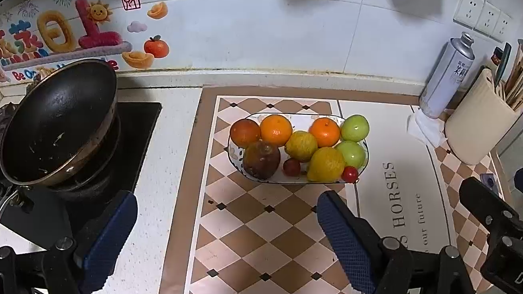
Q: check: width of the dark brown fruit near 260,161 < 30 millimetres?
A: No.
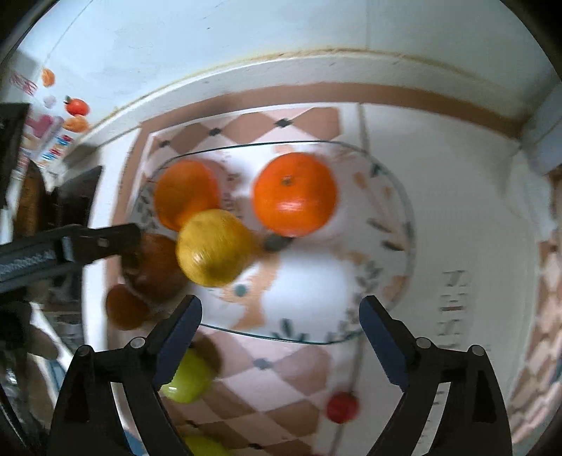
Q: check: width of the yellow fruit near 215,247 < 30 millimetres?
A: No.
